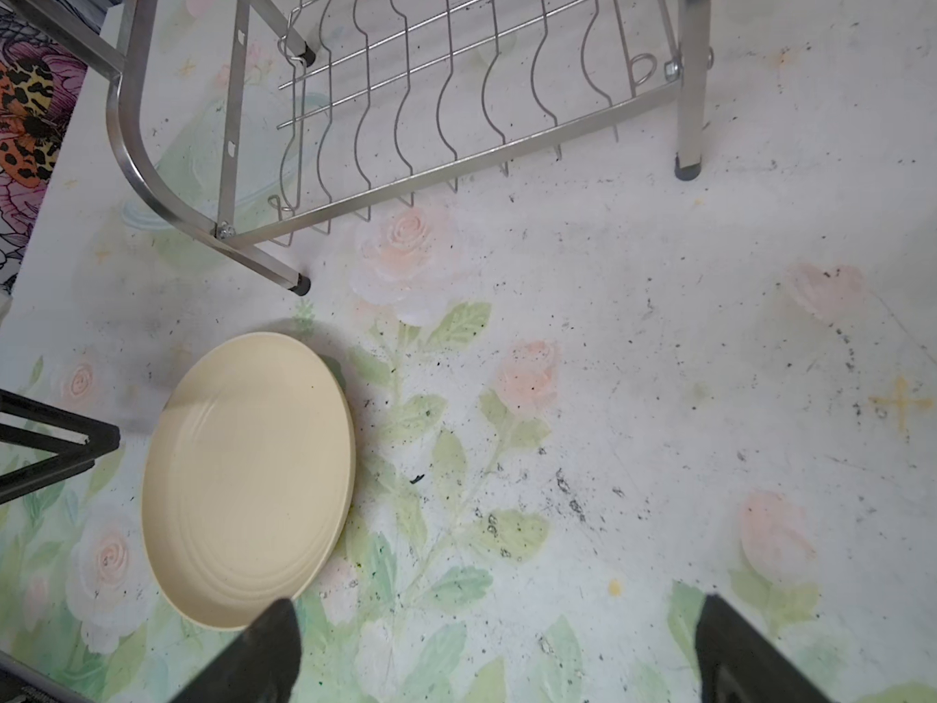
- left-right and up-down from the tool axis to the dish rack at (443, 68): left 4 centimeters, up 12 centimeters
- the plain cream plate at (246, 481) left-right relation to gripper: left
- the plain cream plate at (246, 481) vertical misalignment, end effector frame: down 16 centimeters
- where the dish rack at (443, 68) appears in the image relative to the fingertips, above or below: above
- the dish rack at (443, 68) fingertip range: 41 centimeters
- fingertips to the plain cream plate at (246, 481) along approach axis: 23 centimeters
